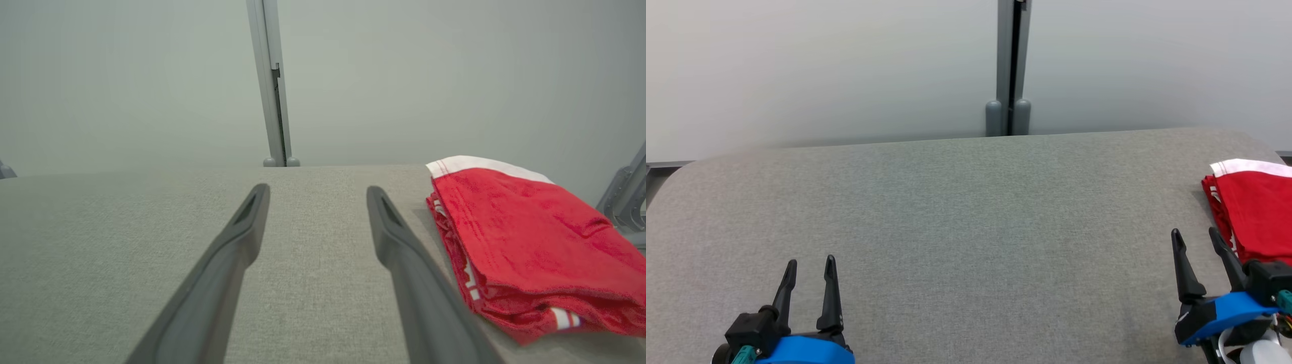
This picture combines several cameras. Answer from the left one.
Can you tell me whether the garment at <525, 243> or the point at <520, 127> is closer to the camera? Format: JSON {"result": "garment at <525, 243>"}
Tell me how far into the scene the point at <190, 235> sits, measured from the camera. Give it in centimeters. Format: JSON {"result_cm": 27.8}
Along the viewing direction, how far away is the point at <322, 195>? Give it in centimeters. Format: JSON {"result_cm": 34.5}
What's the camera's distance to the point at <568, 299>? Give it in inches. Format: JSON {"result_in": 6.3}
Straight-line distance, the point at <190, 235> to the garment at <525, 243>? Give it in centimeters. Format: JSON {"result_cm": 32.3}
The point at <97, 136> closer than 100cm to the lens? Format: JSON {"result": true}
